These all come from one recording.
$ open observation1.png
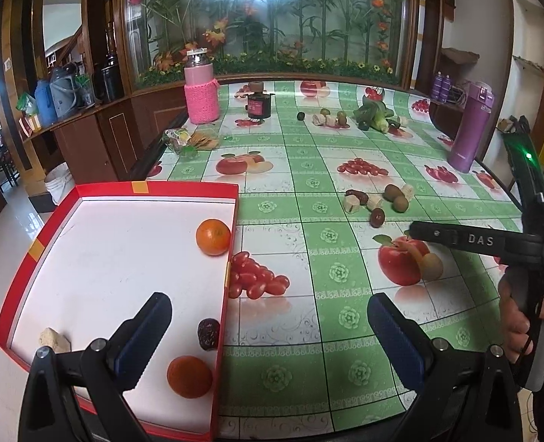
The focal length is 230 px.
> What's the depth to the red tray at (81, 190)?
26.3 cm
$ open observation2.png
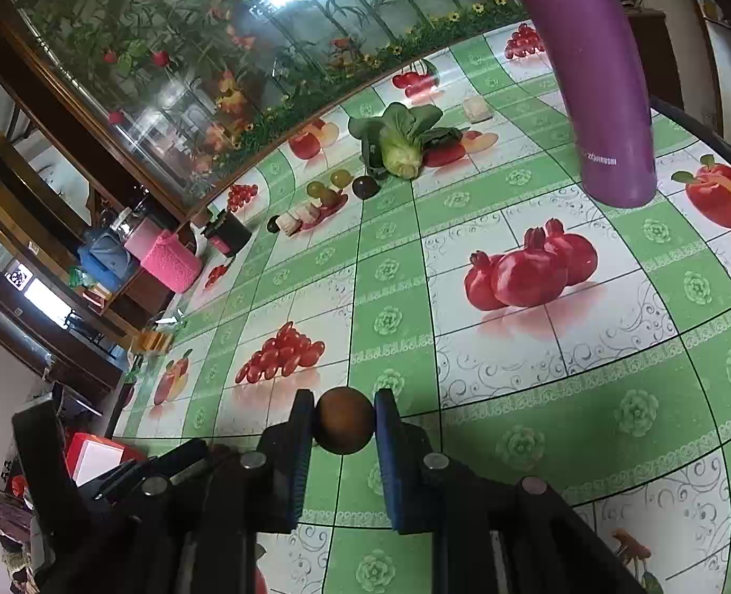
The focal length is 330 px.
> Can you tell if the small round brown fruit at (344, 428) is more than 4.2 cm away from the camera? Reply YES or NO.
YES
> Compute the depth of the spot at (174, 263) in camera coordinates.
48.8 cm
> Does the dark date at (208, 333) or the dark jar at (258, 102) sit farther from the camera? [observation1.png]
The dark jar
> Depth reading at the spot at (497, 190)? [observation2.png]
23.9 cm
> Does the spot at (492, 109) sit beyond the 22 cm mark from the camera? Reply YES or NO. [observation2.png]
YES
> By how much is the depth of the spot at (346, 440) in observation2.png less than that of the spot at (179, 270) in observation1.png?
10.9 cm
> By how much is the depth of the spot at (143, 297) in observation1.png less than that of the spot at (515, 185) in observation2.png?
4.7 cm
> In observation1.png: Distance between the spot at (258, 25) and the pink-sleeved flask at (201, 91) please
99.0 cm
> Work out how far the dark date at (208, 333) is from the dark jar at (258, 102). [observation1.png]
49.7 cm
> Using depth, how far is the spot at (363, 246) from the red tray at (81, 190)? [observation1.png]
39.1 cm
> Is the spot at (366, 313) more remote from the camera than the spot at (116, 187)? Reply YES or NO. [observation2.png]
NO
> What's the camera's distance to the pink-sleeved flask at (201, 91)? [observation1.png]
45.0 cm
